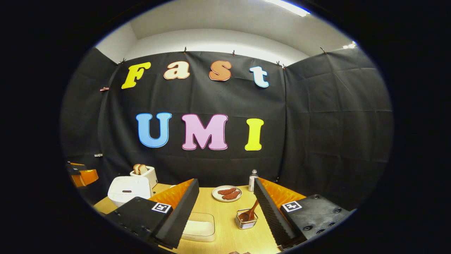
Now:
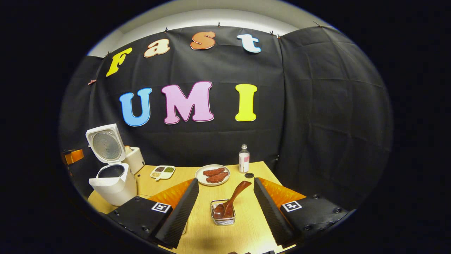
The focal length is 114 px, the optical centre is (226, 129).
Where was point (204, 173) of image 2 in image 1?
[219, 192]
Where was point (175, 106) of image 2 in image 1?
[193, 134]
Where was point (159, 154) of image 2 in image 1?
[173, 174]
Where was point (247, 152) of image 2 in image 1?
[256, 176]
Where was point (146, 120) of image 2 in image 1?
[163, 143]
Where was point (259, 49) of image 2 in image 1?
[267, 83]
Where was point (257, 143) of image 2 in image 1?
[261, 168]
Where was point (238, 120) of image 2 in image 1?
[247, 149]
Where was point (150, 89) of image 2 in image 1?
[170, 115]
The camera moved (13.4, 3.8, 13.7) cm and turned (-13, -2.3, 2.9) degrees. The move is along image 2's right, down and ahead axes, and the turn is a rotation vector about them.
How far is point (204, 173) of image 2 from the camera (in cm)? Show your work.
Match in image 1: (219, 192)
Lens distortion: too large to triangulate
Estimated depth ≈ 61.8 cm
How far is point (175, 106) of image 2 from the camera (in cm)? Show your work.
Match in image 1: (193, 134)
Lens distortion: too large to triangulate
Estimated depth ≈ 71.8 cm
